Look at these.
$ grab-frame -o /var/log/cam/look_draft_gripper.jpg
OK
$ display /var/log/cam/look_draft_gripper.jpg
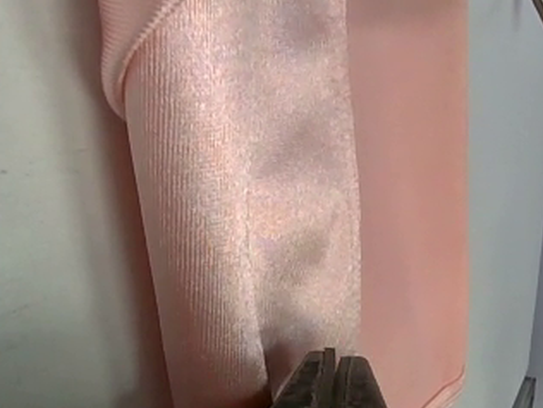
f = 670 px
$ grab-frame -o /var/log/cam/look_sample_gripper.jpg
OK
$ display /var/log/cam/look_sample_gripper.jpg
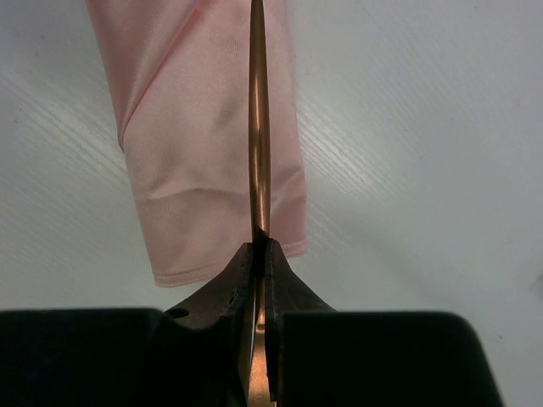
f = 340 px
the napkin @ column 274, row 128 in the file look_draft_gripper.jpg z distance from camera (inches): 5.4
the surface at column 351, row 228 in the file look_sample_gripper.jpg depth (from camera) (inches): 8.4
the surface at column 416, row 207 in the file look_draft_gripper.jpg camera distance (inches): 8.9
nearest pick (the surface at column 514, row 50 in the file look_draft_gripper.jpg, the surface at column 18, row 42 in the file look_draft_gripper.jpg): surface at column 18, row 42 in the file look_draft_gripper.jpg
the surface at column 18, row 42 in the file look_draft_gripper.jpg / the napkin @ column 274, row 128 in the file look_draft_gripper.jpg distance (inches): 2.3
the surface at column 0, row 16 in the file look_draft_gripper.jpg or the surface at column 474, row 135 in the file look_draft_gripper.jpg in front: surface at column 0, row 16 in the file look_draft_gripper.jpg
